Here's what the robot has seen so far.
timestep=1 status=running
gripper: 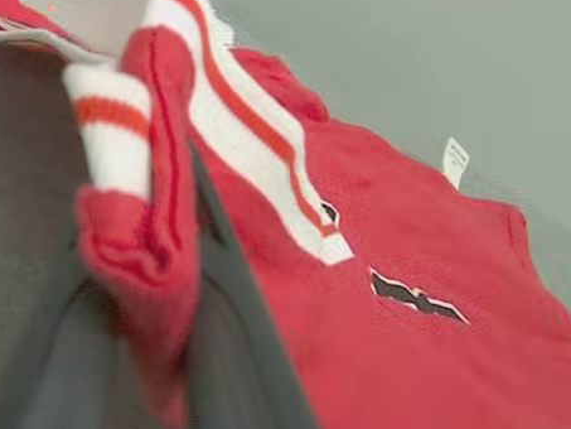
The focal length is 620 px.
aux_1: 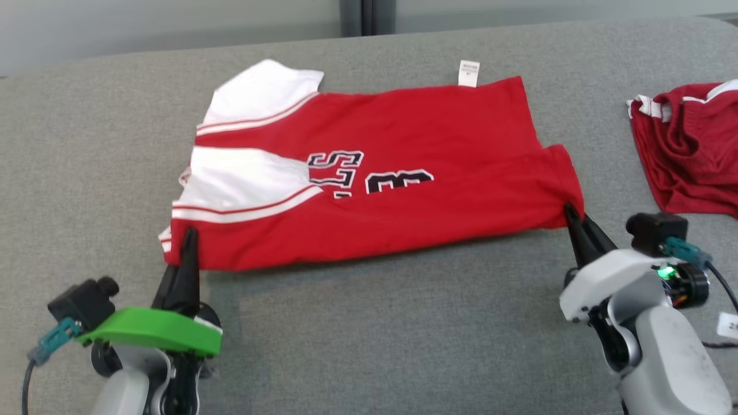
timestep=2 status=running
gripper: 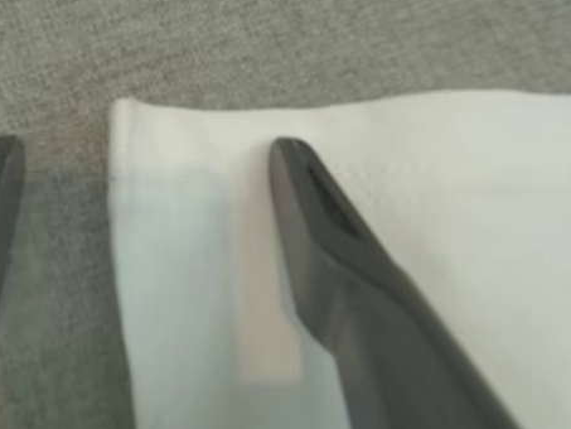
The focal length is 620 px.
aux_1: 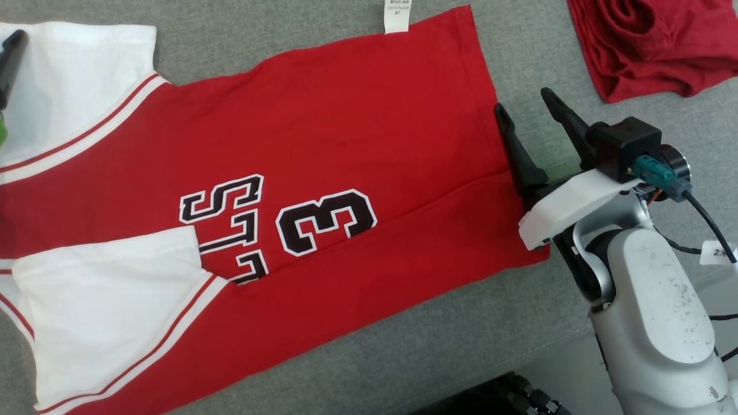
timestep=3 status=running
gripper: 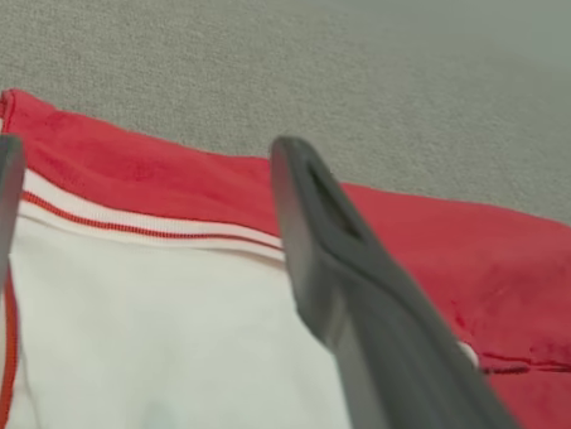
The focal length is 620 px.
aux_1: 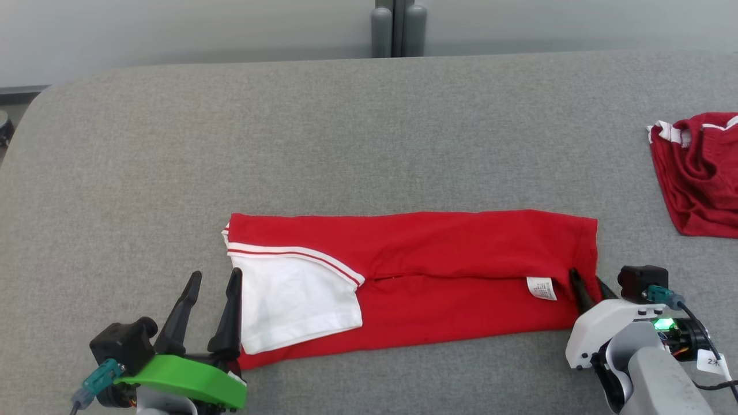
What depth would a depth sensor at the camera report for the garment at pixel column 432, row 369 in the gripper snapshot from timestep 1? Roughly 26.0 centimetres
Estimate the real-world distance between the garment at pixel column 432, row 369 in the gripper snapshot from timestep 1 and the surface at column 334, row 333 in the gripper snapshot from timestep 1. Roughly 5.3 centimetres
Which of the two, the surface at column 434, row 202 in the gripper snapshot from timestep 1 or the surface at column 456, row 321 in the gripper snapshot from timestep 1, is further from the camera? The surface at column 434, row 202 in the gripper snapshot from timestep 1
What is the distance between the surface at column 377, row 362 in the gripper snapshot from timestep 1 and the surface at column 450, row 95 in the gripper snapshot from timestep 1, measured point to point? Roughly 73.4 centimetres
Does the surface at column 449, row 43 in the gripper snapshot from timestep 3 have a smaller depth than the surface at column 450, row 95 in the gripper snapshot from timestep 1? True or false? True
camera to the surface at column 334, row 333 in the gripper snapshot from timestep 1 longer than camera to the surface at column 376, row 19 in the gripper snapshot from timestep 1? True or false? False
